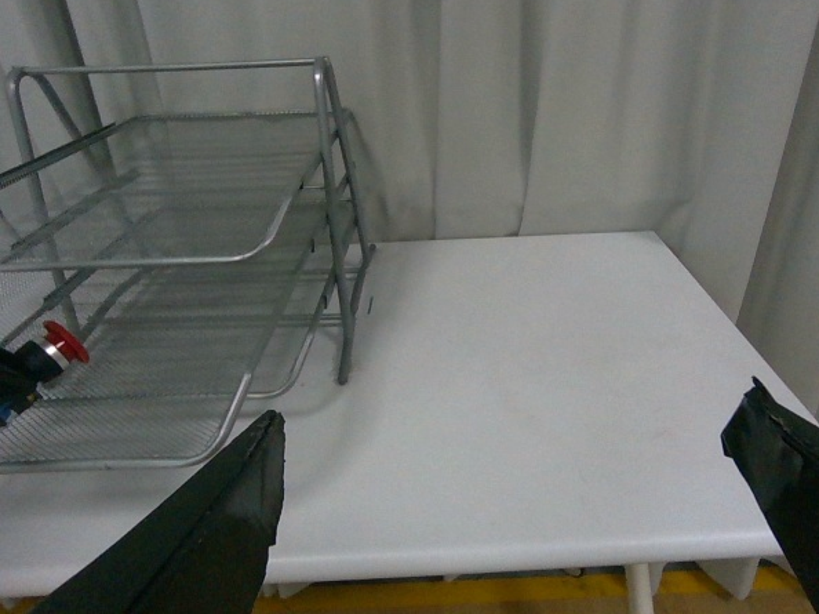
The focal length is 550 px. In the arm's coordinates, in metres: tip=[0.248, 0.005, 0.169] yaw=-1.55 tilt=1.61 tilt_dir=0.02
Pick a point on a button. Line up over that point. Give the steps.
Button: pixel (62, 342)
Spot straight below the gripper: below the picture
Error right in the picture ≈ -0.276 m
Error up in the picture ≈ 0.240 m
Picture right, in the arm's axes = (cos(yaw), sin(yaw)) = (cos(-1.55), sin(-1.55)) = (0.021, -1.000)
Picture up, in the arm's axes = (-sin(yaw), cos(yaw)) = (1.000, 0.021)
Move = error right * picture right + error up * picture up = -0.276 * (0.021, -1.000) + 0.240 * (1.000, 0.021) = (0.234, 0.281) m
New position = tip + move = (0.248, 0.005) + (0.234, 0.281) = (0.482, 0.286) m
Distance to move = sqrt(0.234^2 + 0.281^2) = 0.366 m
Lined up before the move (within 0.02 m)? 0.366 >= 0.02, so no
